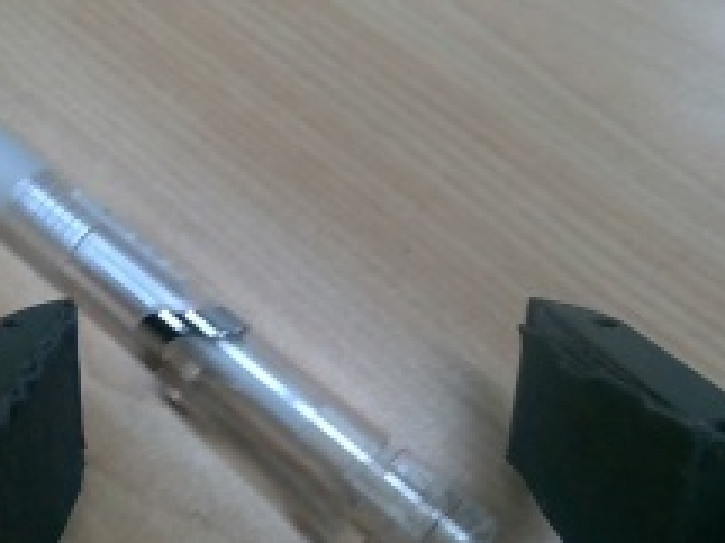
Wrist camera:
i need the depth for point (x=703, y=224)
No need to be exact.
5 inches

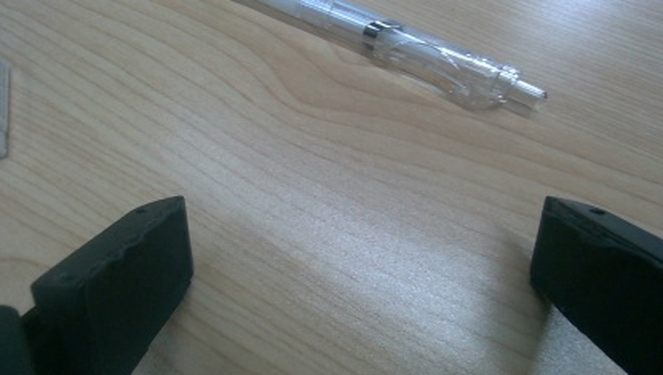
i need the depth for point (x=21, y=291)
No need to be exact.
4 inches

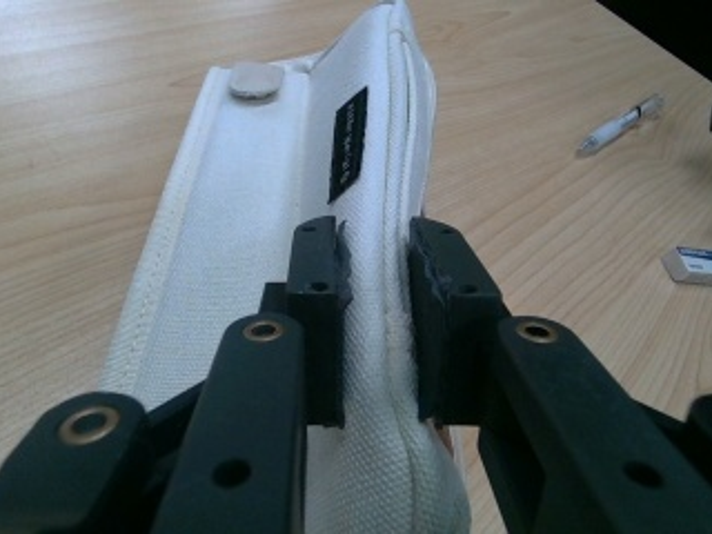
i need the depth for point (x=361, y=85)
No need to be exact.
7 inches

